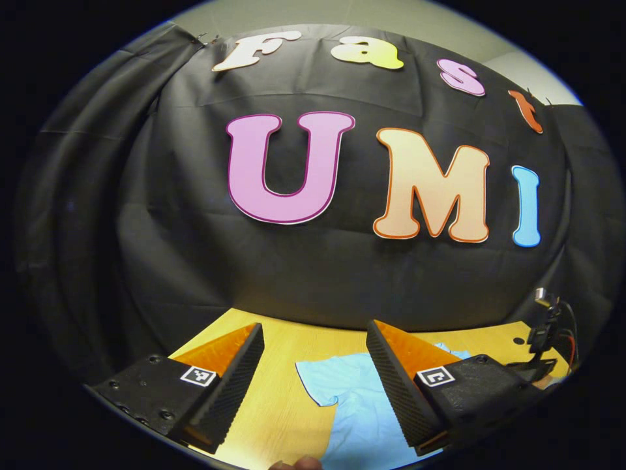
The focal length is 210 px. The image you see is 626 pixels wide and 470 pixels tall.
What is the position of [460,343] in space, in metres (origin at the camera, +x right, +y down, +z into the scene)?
(0.422, 0.353, 0.405)

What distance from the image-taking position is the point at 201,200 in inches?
19.46

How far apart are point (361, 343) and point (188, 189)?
659 mm

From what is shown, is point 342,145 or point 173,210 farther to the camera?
point 173,210

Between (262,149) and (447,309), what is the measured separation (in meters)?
0.69

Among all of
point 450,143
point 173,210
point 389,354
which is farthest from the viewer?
point 173,210

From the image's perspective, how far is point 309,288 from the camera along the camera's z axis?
1.699ft

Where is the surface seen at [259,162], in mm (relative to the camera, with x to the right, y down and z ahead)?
(-130, -199, 464)

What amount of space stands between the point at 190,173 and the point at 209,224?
0.17 m

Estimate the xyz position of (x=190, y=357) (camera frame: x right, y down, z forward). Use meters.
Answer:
(-0.067, 0.074, 0.079)

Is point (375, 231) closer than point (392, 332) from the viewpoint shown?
No

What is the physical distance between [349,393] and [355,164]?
0.55 metres

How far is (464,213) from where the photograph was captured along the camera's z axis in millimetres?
416

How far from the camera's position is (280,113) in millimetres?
447

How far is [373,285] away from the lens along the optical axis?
491 millimetres

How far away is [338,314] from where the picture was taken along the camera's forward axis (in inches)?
20.67

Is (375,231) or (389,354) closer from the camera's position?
(389,354)

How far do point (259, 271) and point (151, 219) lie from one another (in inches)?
15.43

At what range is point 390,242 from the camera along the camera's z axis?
1.510 ft

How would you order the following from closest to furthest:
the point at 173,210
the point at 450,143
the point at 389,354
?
the point at 389,354
the point at 450,143
the point at 173,210

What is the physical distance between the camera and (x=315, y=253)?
1.615 feet

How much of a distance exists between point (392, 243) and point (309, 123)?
380 mm

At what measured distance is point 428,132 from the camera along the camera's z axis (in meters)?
0.41
